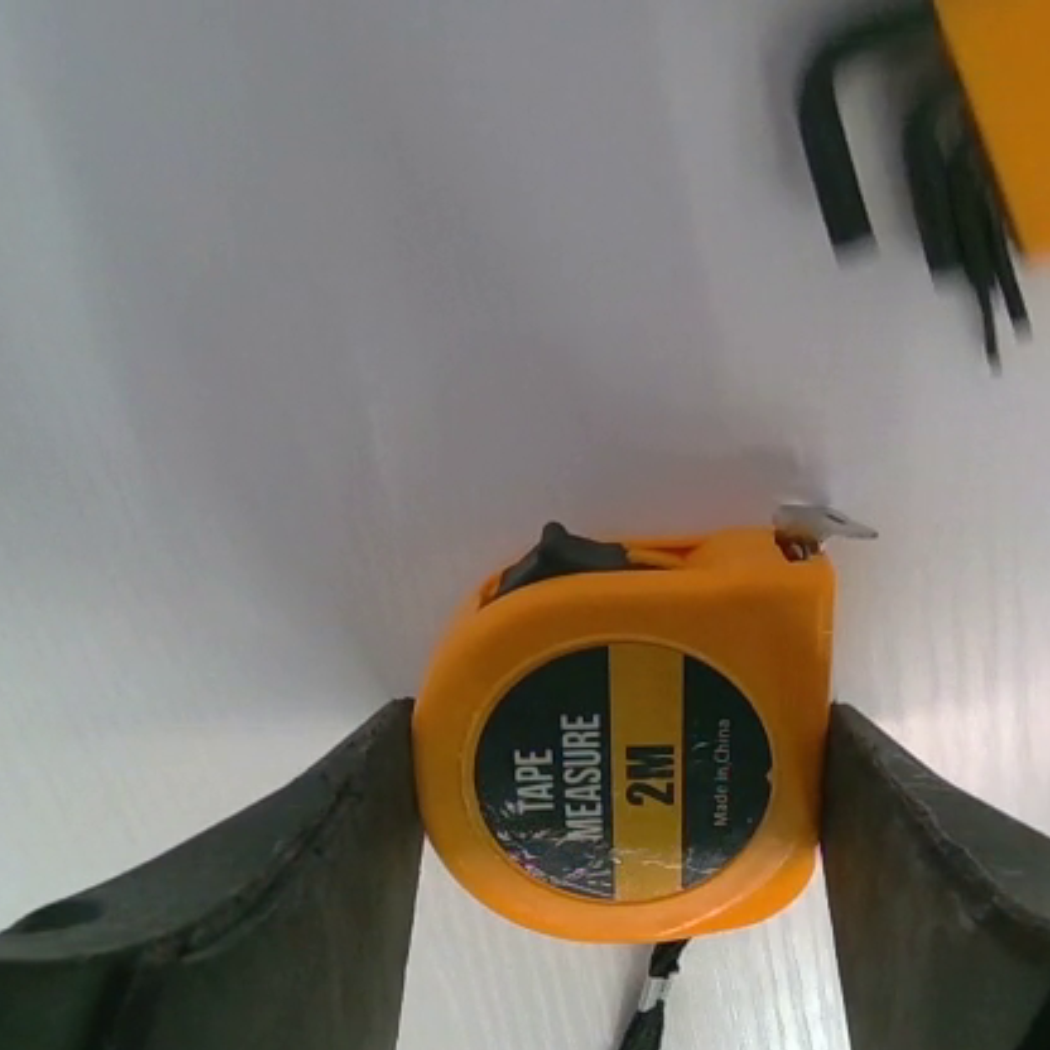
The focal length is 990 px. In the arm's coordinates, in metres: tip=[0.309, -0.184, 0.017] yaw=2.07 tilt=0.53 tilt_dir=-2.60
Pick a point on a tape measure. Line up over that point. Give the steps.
Tape measure: at (627, 771)
Where the gripper would land: (623, 730)
Offset right in the picture ≈ 0.001 m
Offset up in the picture ≈ 0.003 m
Picture right, in the arm's axes = (cos(yaw), sin(yaw)) = (cos(2.07), sin(2.07)) = (-0.479, 0.878)
Picture up, in the arm's axes = (-sin(yaw), cos(yaw)) = (-0.878, -0.479)
Move = offset right · picture right + offset up · picture up = 0.001 · (-0.479, 0.878) + 0.003 · (-0.878, -0.479) = (-0.003, -0.001) m
New position = tip + move = (0.309, -0.184) + (-0.003, -0.001) = (0.306, -0.185) m
Length of the move = √((-0.003)² + (-0.001)²) = 0.003 m
Lined up to begin with (within 0.02 m)? 0.003 < 0.02, so yes
